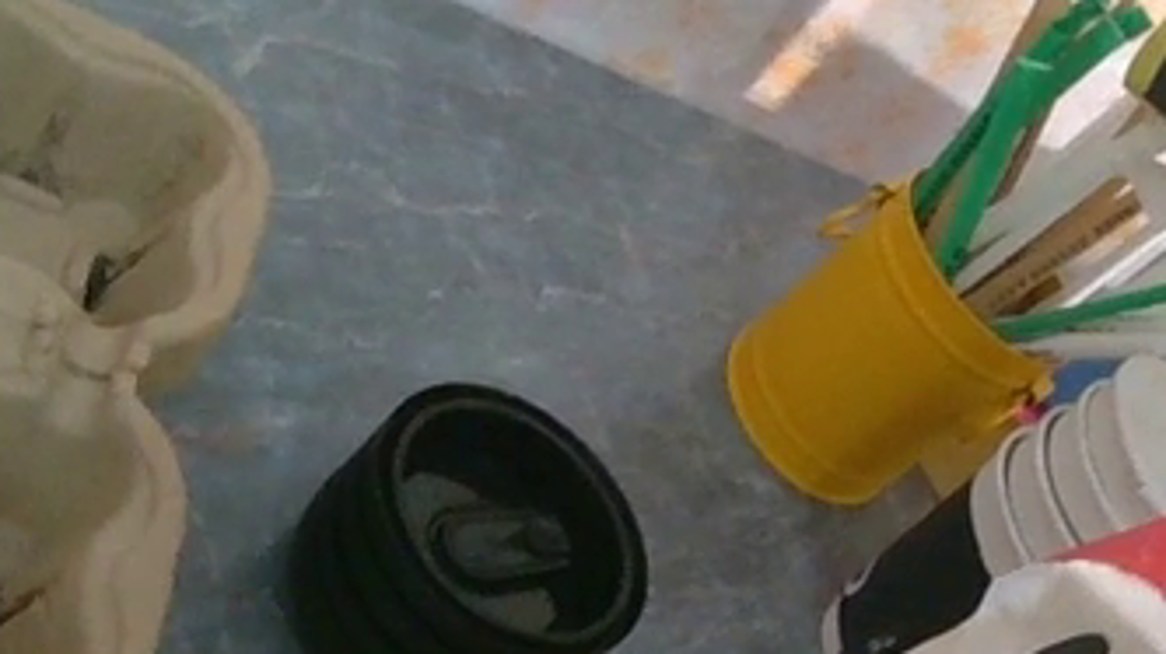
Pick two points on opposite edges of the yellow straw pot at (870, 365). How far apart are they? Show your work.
Actual size ≈ 8.5 cm
Opposite edges: (802, 283), (933, 447)
Size in pixels = √((933 − 802)² + (447 − 283)²) = 210 px
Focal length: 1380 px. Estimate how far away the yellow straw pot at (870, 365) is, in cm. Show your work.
Depth = focal length × actual size / size in pixels = 1380 × 8.5 / 210 = 55.9 cm
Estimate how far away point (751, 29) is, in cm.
69.0
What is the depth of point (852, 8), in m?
0.693
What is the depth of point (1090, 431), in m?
0.447
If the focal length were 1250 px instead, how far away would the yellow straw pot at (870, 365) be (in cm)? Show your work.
Depth = focal length × actual size / size in pixels = 1250 × 8.5 / 210 = 50.6 cm
